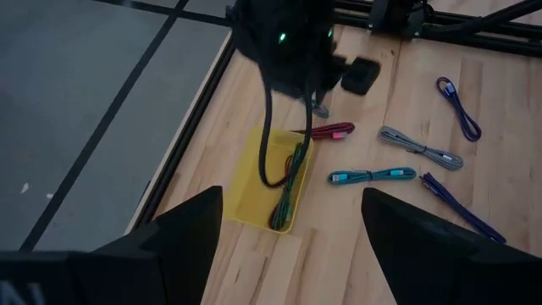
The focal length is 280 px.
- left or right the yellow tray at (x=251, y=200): Left
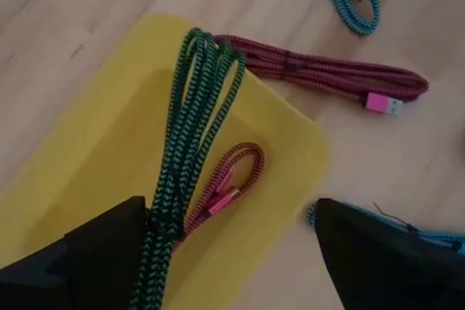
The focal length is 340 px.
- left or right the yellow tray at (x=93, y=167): Left
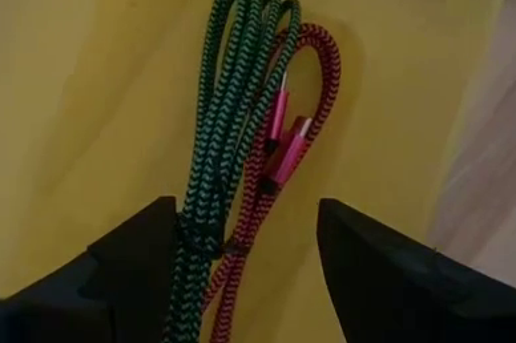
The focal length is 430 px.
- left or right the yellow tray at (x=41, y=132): Left
